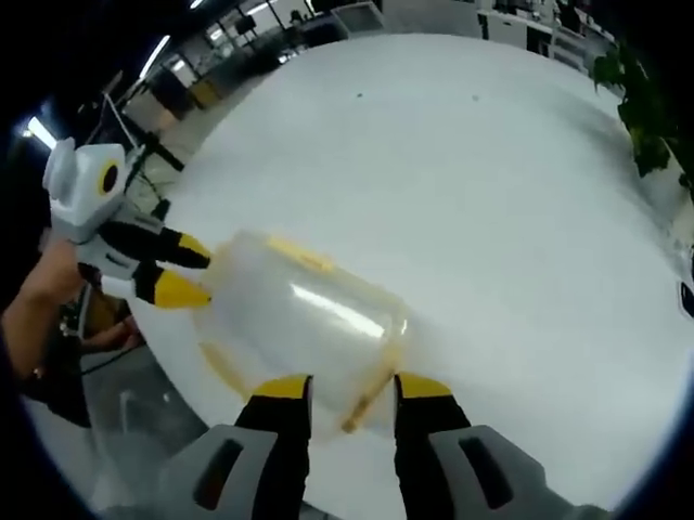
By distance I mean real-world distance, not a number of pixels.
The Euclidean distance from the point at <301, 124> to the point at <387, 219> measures 0.28m.
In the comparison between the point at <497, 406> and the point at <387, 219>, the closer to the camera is the point at <497, 406>.
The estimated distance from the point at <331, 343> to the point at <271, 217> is 0.18m.
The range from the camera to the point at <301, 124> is 0.35m.
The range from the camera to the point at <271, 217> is 0.28m.
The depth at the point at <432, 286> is 0.19m.
